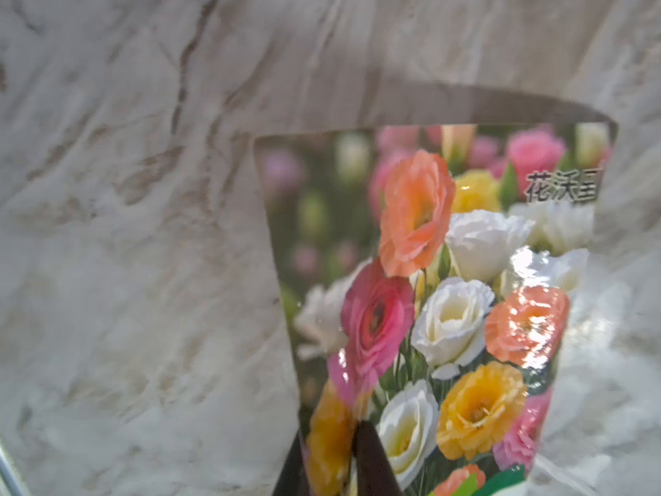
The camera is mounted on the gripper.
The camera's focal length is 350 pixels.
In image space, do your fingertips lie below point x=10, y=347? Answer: yes
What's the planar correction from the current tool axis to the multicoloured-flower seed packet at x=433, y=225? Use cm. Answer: right by 2.7 cm, up by 4.4 cm
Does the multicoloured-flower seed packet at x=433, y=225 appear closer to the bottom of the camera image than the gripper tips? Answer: no
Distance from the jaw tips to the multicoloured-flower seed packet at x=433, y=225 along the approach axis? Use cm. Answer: 3.3 cm
